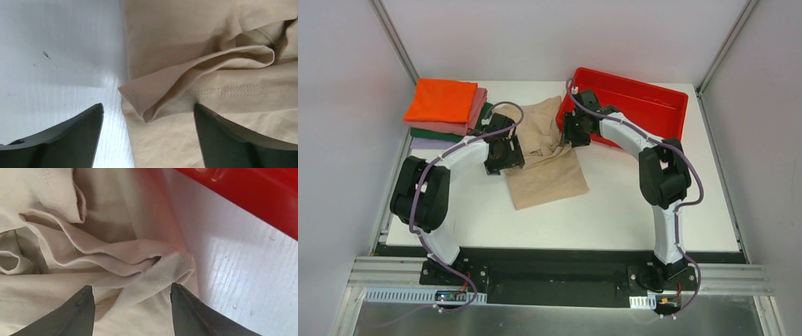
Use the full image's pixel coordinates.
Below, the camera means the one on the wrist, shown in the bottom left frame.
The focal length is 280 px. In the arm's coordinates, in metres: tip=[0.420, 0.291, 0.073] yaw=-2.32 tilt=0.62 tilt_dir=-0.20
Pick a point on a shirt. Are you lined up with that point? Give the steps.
Shirt: at (13, 175)
Spot straight below the gripper: (142, 280)
Error right in the image ≈ -0.101 m
Error up in the image ≈ 0.057 m
Image right, in the arm's axes = (cos(yaw), sin(yaw)) = (cos(-2.32), sin(-2.32)) = (-0.681, -0.732)
Image up, in the arm's axes = (-sin(yaw), cos(yaw)) = (0.732, -0.681)
Move = error right × image right + error up × image up = -0.101 × (-0.681, -0.732) + 0.057 × (0.732, -0.681) = (0.111, 0.035) m
Goal = tip + move = (0.420, 0.291) + (0.111, 0.035) = (0.531, 0.326) m
Length of the move = √(0.111² + 0.035²) = 0.116 m
Lined up (within 0.02 m)? 0.116 ≥ 0.02, so no
